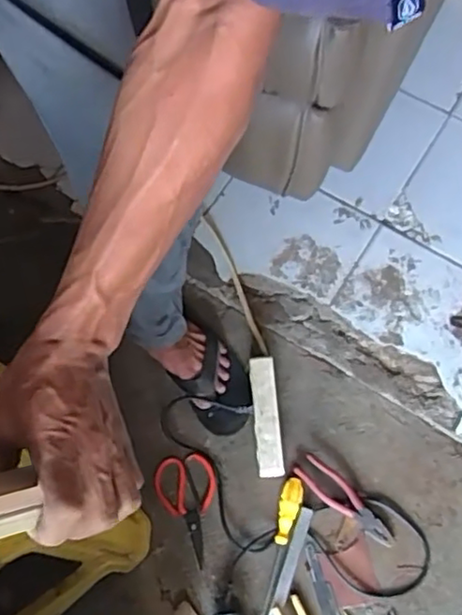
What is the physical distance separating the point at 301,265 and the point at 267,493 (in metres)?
0.420

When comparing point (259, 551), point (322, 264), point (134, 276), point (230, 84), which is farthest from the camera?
point (322, 264)

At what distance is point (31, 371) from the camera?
41.2 centimetres

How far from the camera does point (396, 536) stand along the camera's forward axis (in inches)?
39.53

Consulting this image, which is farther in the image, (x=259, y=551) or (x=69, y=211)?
(x=69, y=211)

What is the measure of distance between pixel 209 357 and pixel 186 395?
7.6cm

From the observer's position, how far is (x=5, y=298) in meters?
1.172

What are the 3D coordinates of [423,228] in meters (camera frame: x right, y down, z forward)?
(0.358, -0.144, 1.203)

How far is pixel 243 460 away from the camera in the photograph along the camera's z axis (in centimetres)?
105.8

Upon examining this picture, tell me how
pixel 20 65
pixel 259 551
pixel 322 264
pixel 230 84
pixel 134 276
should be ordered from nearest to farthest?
pixel 230 84 < pixel 134 276 < pixel 20 65 < pixel 259 551 < pixel 322 264

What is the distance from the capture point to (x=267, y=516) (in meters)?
1.013

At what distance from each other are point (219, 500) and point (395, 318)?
1.477 feet

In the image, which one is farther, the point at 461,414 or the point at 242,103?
the point at 461,414

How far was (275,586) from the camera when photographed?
95.7cm

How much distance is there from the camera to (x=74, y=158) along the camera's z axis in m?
0.656

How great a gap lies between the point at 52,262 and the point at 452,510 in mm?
849

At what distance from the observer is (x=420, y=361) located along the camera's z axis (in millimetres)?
1118

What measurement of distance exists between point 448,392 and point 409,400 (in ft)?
0.223

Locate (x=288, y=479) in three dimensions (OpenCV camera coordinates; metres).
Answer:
(0.094, 0.285, 1.024)

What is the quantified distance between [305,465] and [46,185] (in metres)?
0.723

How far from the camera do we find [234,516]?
1.022 metres

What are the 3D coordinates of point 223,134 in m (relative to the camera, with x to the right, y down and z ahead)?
(-0.005, -0.104, 0.399)

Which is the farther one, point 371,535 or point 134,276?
point 371,535
